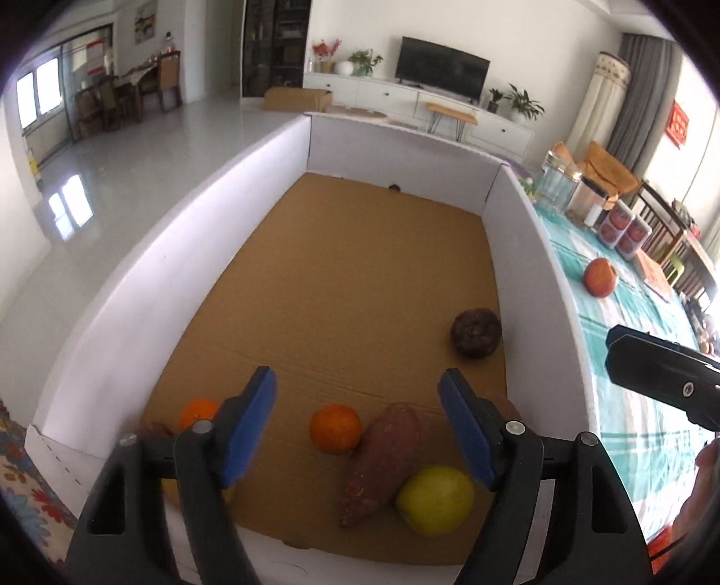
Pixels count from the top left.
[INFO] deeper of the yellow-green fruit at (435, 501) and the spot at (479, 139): the spot at (479, 139)
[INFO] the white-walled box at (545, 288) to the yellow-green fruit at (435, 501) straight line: 17.7 cm
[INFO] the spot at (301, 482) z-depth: 15.1 cm
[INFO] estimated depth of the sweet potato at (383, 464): 13.8 cm
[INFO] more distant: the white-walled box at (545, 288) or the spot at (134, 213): the spot at (134, 213)
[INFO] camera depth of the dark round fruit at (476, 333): 21.6 cm
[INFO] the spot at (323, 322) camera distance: 23.3 cm
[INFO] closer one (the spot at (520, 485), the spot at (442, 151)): the spot at (520, 485)
